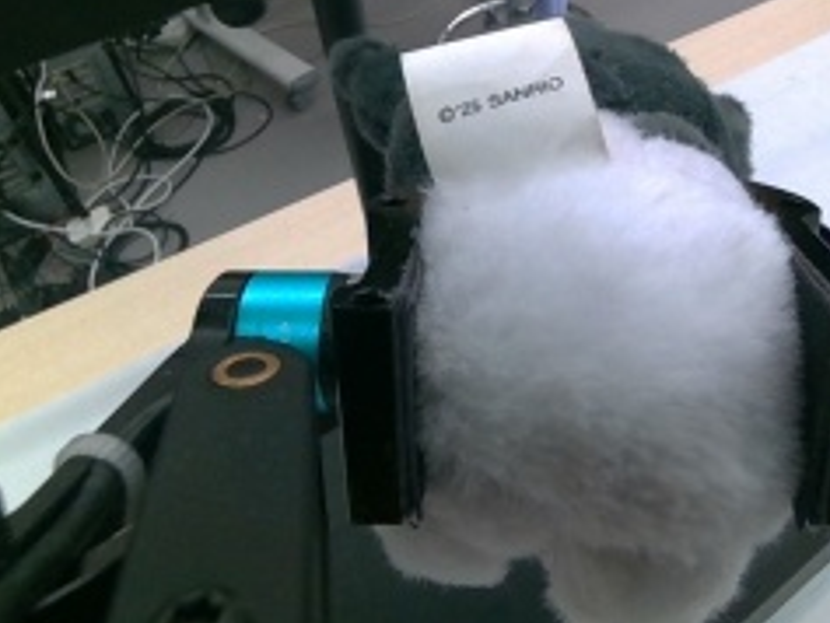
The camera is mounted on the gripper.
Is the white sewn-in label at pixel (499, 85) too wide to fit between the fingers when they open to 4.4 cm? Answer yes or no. No.
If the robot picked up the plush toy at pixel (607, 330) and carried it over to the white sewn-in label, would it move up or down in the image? up
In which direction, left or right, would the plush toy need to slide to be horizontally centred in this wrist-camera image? left
